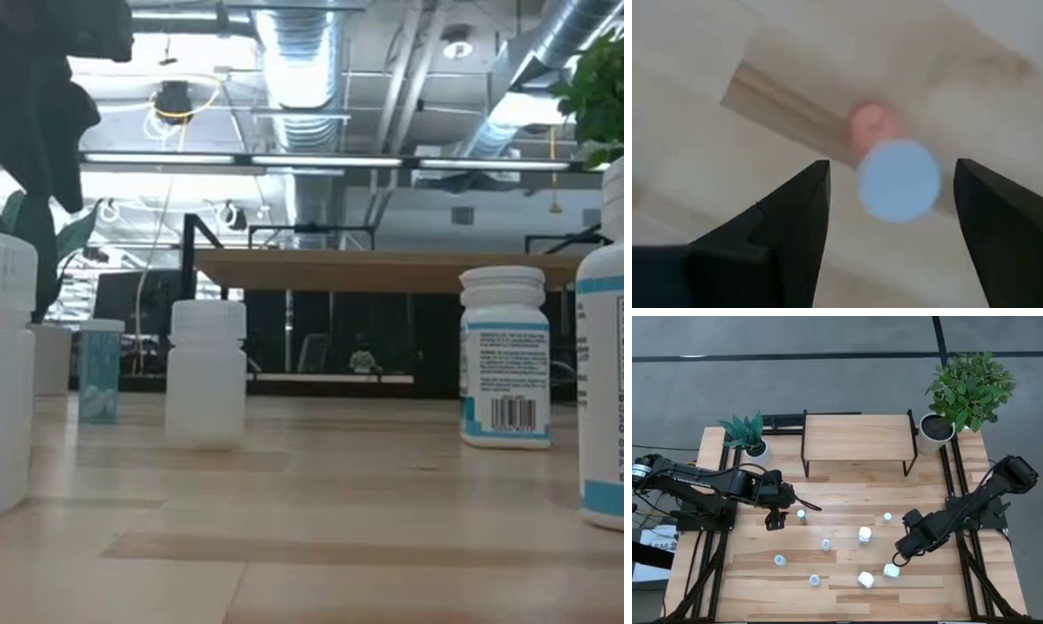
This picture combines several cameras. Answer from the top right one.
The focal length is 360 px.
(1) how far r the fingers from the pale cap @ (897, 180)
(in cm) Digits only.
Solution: 1.0
